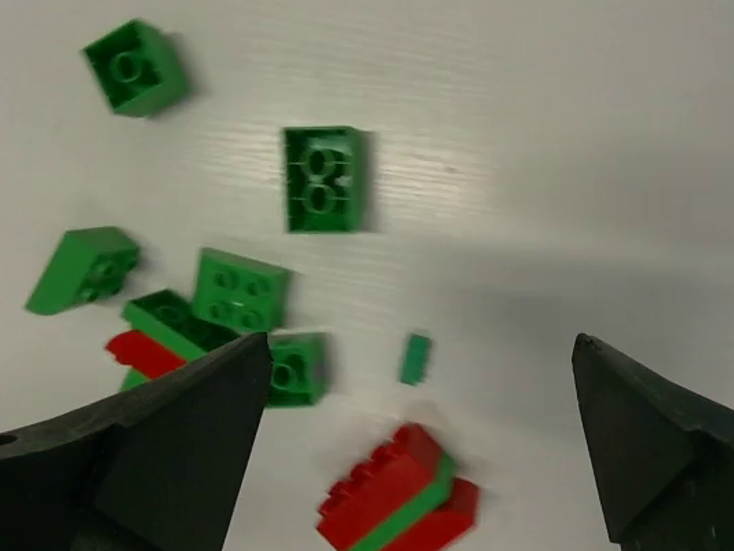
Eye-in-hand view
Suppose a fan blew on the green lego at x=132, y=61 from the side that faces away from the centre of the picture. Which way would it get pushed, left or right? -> Right
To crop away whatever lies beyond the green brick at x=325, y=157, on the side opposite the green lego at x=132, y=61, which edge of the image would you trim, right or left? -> Right
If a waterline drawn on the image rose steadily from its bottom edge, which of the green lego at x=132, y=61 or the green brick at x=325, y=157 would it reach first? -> The green brick
